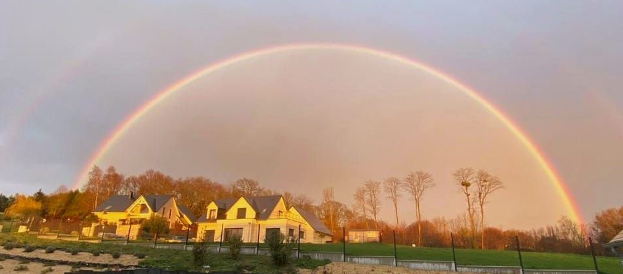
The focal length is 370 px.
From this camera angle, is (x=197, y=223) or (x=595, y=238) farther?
(x=197, y=223)

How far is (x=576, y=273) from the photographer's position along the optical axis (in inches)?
741

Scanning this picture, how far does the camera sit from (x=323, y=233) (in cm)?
5605

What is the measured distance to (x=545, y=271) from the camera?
752 inches

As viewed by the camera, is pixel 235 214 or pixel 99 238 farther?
pixel 235 214

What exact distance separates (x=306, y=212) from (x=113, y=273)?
49585 millimetres

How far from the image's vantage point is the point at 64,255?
23.4 m

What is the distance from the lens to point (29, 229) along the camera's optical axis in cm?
3942

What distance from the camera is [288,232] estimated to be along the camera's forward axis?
1889 inches

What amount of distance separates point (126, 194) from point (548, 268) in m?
72.2

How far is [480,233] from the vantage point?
48883 mm

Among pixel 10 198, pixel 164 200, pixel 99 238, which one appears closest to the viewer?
pixel 99 238

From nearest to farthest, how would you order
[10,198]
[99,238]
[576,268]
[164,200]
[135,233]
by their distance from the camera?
[576,268]
[99,238]
[135,233]
[164,200]
[10,198]

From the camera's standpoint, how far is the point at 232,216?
51.2m

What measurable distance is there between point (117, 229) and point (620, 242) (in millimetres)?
53684

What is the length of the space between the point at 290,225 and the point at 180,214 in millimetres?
24199

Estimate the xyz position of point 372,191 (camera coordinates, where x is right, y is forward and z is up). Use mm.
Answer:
(11782, 70641, -10622)

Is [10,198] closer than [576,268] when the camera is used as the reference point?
No

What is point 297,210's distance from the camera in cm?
5376

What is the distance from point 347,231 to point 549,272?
36.3m

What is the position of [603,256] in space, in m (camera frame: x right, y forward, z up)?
(25.60, 31.76, -10.52)

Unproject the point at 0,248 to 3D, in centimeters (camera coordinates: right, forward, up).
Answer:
(-2029, 2436, -732)

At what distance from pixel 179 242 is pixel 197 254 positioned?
12.8 m
